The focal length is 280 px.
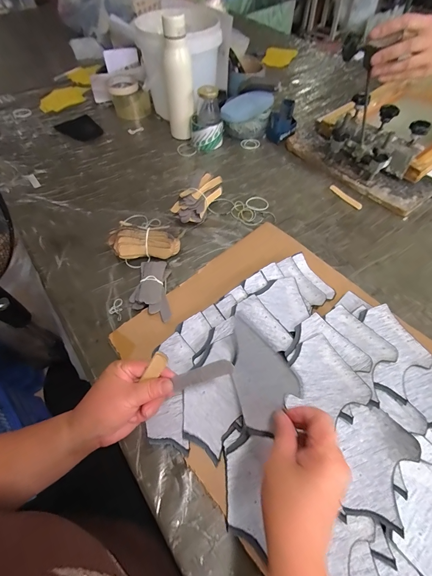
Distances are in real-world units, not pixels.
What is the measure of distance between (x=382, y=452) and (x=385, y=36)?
56.0 centimetres

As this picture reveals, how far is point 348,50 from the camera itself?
0.46 m

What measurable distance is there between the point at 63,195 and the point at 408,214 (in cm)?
73.2

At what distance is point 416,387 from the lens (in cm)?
36.3

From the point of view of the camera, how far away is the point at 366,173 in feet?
2.05

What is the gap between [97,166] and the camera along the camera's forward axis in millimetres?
691

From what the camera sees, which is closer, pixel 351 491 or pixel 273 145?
pixel 351 491

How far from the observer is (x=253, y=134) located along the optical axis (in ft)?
2.45

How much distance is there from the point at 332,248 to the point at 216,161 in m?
0.37

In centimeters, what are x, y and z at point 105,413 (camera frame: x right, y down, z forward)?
(-12.1, 13.7, 31.1)

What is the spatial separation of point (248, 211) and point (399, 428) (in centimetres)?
44.6

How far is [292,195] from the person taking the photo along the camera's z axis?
0.64m

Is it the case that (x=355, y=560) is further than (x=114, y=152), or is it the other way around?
(x=114, y=152)

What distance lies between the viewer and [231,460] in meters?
0.33

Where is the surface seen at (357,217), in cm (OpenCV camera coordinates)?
(29.4, -14.6, 59.0)

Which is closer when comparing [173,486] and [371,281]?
[173,486]

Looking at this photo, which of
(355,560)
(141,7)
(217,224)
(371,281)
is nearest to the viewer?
(355,560)

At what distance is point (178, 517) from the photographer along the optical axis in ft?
1.02

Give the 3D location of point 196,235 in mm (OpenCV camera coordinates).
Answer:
(-38, -104, 560)

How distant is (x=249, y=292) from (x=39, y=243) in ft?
1.34

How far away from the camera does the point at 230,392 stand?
0.36 m

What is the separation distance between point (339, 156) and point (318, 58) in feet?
2.18

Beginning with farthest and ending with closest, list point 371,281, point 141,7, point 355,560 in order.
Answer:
point 141,7
point 371,281
point 355,560
